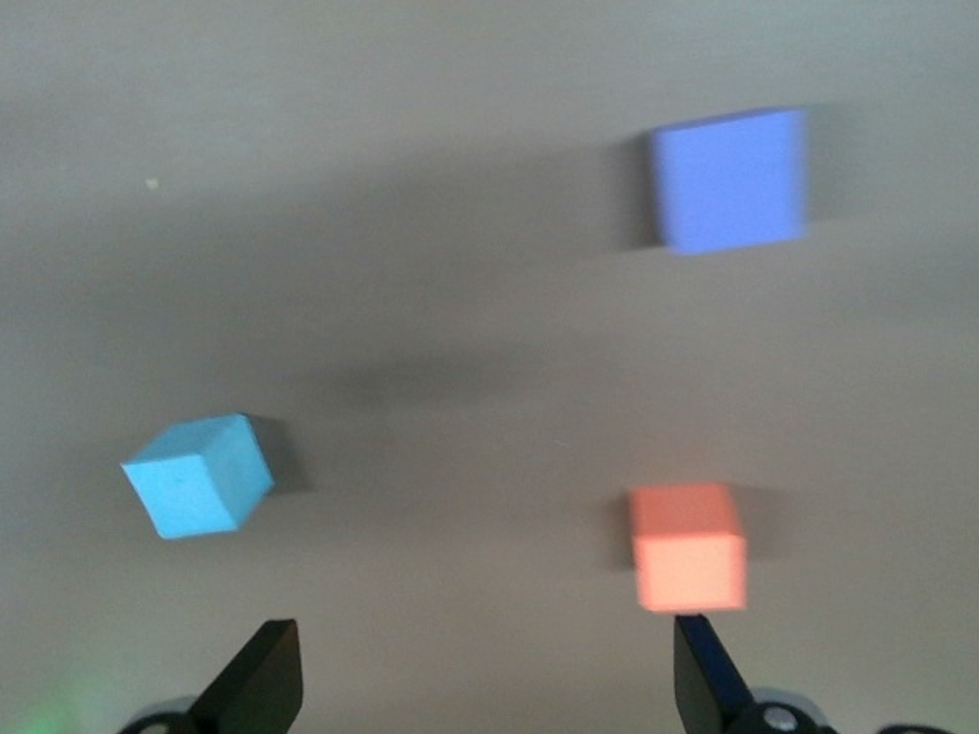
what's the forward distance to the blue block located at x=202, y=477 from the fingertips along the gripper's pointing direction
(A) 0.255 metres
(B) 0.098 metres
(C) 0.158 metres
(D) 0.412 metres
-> A
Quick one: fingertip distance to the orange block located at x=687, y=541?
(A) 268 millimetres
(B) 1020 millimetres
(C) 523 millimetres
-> A
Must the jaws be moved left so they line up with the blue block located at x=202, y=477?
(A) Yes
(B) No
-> A
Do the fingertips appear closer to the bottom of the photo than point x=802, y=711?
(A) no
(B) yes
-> A
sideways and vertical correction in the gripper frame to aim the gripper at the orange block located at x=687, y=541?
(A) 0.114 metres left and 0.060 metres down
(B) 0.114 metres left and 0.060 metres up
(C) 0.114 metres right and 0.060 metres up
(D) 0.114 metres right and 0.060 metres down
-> D
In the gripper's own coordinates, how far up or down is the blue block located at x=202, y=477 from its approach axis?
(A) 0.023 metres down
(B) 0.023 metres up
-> A
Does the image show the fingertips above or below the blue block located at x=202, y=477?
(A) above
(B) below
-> B
